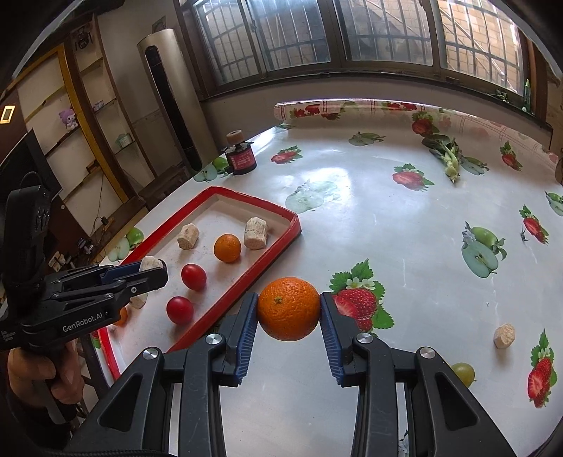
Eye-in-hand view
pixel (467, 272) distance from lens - 18 cm
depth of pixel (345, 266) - 23 cm
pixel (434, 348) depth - 15 cm
